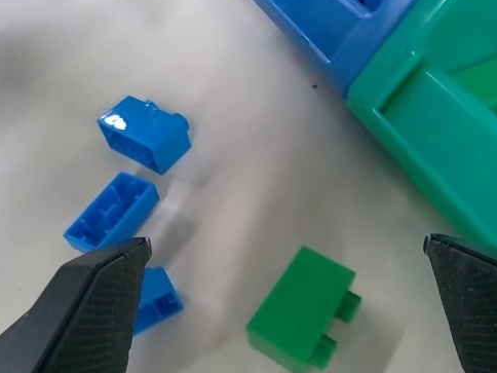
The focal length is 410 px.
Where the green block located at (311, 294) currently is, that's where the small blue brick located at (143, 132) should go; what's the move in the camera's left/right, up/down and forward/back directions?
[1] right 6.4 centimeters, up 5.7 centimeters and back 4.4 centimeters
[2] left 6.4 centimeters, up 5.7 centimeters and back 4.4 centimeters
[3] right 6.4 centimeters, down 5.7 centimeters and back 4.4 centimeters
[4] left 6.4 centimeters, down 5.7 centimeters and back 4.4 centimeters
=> [3] right 6.4 centimeters, down 5.7 centimeters and back 4.4 centimeters
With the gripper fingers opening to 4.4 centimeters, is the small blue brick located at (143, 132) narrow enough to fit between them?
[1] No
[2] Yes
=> [2] Yes
